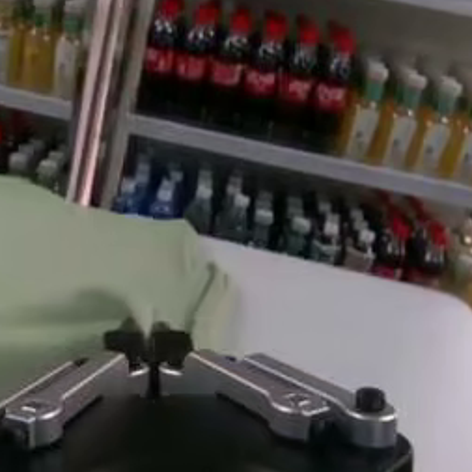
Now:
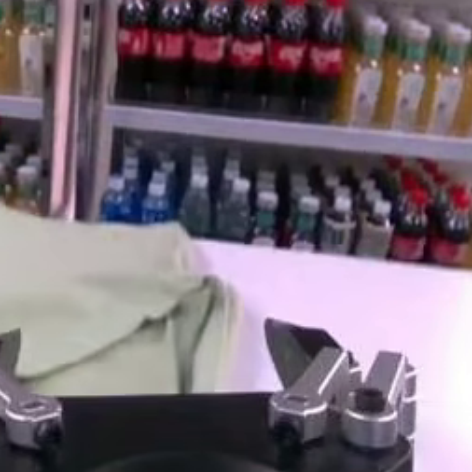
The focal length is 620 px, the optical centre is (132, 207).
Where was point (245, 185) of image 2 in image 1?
[245, 201]
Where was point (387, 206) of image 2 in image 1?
[371, 235]
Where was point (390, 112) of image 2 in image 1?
[382, 151]
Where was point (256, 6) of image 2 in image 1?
[273, 40]
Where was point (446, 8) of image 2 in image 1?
[447, 62]
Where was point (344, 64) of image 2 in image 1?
[346, 102]
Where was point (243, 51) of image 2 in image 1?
[257, 80]
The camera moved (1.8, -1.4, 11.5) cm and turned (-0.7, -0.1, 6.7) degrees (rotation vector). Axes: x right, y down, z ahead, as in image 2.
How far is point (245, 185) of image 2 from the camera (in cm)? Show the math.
Same point in image 1: (245, 201)
Lens distortion: small
Without the rotation = (245, 201) rotated by (0.7, 0.1, -6.7) degrees = (244, 180)
Shift in y = 180 - 185 = -5 px, too small to triangulate
Estimated depth: about 119.5 cm
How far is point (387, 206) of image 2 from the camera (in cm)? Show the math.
Same point in image 1: (371, 235)
Lens distortion: small
Without the rotation = (371, 235) rotated by (0.7, 0.1, -6.7) degrees = (373, 199)
Shift in x = 373 - 387 = -14 px
Pixels from centre = 373 - 132 = 241 px
Depth = (focal length * move right - pixels from centre * move ahead) / shift = (620 * 1.8 - 241 * 11.5) / (-14) = (1116 - 2771.5) / (-14) = -1655.5 / (-14) = 118.2 cm
